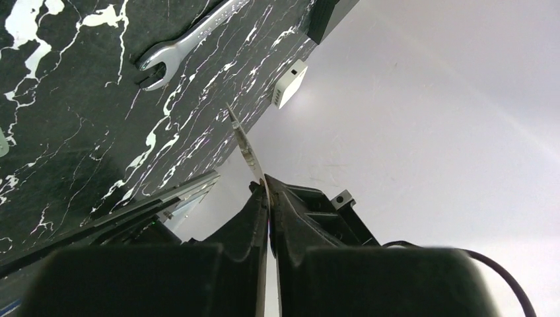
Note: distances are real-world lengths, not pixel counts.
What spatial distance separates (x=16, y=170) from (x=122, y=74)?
7.7 cm

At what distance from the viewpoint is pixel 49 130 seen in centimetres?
15.2

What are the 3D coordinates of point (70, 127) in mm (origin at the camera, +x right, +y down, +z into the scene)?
(-118, -20, 163)

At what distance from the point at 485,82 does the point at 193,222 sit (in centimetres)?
73.1

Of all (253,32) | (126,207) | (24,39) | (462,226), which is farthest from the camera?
(462,226)

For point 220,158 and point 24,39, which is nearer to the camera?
point 24,39

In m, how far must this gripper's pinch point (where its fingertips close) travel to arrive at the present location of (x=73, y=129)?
0.123

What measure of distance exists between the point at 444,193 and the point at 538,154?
0.196 m

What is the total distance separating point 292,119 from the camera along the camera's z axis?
65.0 cm

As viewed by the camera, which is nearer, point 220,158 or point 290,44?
point 290,44

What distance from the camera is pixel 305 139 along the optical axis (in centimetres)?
65.1

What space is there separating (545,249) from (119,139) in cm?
81.8

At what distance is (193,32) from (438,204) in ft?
2.057

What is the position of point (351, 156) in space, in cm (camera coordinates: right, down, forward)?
(17.2, -1.0, 64.0)

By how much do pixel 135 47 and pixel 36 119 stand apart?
0.063 metres

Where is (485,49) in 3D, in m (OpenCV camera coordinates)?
(0.426, -0.227, 0.571)

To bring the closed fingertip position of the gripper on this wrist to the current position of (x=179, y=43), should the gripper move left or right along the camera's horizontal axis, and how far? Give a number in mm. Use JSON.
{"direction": "left", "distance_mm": 60}

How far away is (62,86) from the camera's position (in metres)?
0.139

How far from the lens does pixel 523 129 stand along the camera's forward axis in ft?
1.894

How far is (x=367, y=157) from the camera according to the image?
0.635 meters

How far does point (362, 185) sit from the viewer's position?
644 mm

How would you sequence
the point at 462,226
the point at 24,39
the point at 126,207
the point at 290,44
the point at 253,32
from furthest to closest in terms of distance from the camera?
the point at 462,226
the point at 290,44
the point at 126,207
the point at 253,32
the point at 24,39

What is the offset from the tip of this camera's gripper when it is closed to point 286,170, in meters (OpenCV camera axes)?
(0.031, 0.004, 0.519)

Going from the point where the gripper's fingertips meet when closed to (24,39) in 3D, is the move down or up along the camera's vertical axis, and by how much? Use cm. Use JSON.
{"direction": "up", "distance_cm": 6.5}

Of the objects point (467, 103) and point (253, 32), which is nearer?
point (253, 32)

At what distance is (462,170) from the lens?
0.607 meters

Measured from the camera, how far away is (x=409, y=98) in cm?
60.5
